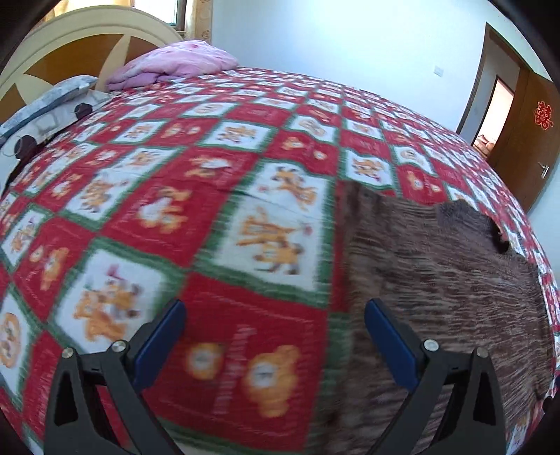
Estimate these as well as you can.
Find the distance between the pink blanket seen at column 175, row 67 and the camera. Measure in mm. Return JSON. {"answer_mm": 585}
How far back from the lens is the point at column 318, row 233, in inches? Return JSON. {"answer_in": 6.8}
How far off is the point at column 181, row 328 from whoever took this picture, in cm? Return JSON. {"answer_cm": 10.0}
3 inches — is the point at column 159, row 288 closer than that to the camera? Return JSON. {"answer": false}
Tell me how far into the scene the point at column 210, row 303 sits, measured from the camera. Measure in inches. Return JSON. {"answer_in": 4.7}
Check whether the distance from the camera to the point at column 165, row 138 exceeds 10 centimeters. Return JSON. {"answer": true}
